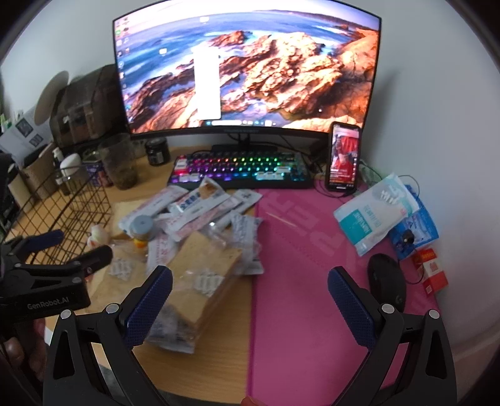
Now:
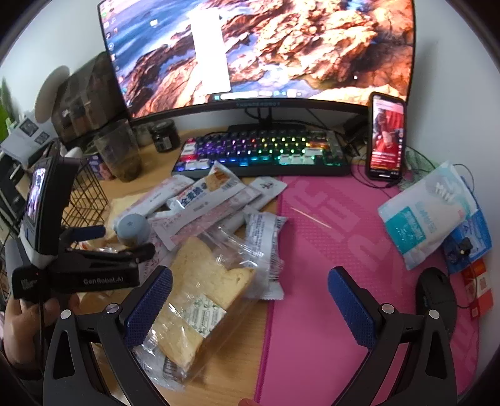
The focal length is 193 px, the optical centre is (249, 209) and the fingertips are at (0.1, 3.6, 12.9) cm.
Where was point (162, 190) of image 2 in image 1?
[162, 196]
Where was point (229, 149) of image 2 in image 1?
[216, 166]
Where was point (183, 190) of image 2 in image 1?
[181, 198]
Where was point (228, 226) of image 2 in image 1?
[219, 224]
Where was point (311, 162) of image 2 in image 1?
[281, 178]
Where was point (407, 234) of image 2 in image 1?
[357, 229]
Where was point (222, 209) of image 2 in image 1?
[213, 212]
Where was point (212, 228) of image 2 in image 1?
[207, 225]
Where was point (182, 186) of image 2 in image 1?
[179, 194]
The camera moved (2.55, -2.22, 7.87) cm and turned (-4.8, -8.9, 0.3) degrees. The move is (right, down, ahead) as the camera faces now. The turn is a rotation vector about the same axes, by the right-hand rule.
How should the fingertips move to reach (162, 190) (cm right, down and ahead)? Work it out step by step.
Match in image 1: (162, 196)
Lens distortion: small
Without the rotation = (162, 196) rotated by (4.8, 8.9, -0.3) degrees = (195, 181)
Disparity in x = 195 - 162 = 33 px
Pixels from centre = 195 - 249 = -54 px
Depth = (focal length * move right - pixels from centre * move ahead) / disparity = (193 * 2.55 - (-54) * 7.87) / 33 = (492.15 - (-424.98)) / 33 = 917.13 / 33 = 27.8 cm
Right of the camera: about -13.5 cm
Down from the camera: about -3.1 cm
Offset = (right, down, depth) - fingertips = (-13.5, -3.1, 27.8) - (0.1, 3.6, 12.9) = (-13.6, -6.7, 14.9) cm
Between the fingers? no
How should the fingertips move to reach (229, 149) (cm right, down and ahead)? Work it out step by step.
Match in image 1: (216, 166)
Lens distortion: too large to triangulate
Depth by eye: about 33.4 cm
Right of the camera: about -3.5 cm
Down from the camera: about -10.9 cm
Offset = (right, down, depth) - fingertips = (-3.5, -10.9, 33.4) - (0.1, 3.6, 12.9) = (-3.6, -14.5, 20.5) cm
Between the fingers? no
